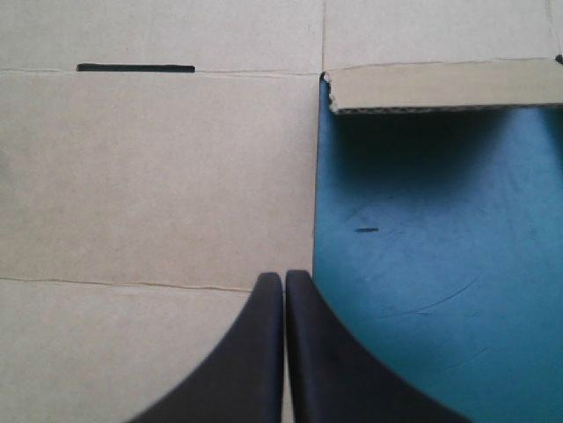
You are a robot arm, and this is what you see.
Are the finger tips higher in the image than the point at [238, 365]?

Yes

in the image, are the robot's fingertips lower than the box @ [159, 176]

Yes

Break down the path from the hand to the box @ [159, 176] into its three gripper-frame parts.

Left 54mm; up 8mm; forward 86mm

